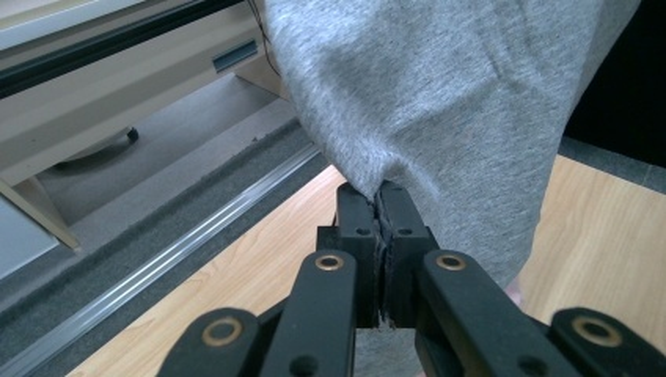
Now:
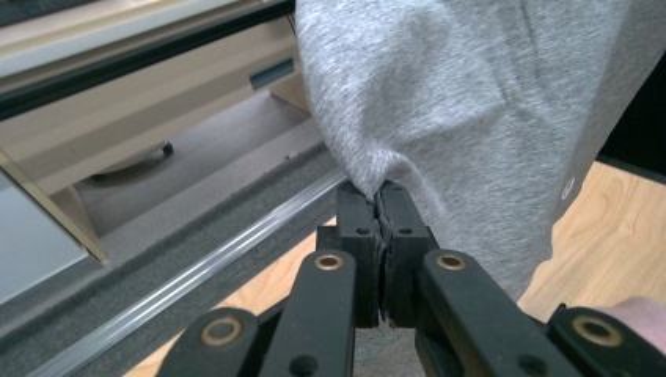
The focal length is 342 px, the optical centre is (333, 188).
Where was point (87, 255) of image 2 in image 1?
[57, 244]
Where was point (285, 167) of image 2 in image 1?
[253, 148]
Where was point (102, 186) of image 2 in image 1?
[66, 174]
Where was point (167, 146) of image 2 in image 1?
[131, 132]
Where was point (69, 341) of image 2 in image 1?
[48, 327]
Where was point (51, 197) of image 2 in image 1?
[14, 188]
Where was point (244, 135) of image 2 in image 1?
[211, 118]
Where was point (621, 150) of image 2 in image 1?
hidden
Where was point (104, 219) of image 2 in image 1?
[71, 207]
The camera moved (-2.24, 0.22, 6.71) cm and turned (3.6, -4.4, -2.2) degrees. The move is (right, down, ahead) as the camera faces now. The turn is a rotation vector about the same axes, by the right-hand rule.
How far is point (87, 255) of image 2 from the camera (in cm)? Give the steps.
Match in image 1: (57, 244)
Lens distortion: small
With the camera's turn undone = (57, 244) rotated by (-3.6, 4.4, 2.2) degrees = (93, 253)
Shift in x = 93 - 87 = 6 px, too small to triangulate
Estimated depth: about 117.9 cm
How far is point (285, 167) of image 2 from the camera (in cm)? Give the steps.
Match in image 1: (253, 148)
Lens distortion: small
With the camera's turn undone = (253, 148) rotated by (-3.6, 4.4, 2.2) degrees = (282, 168)
Shift in x = 282 - 285 = -3 px, too small to triangulate
Estimated depth: about 151.7 cm
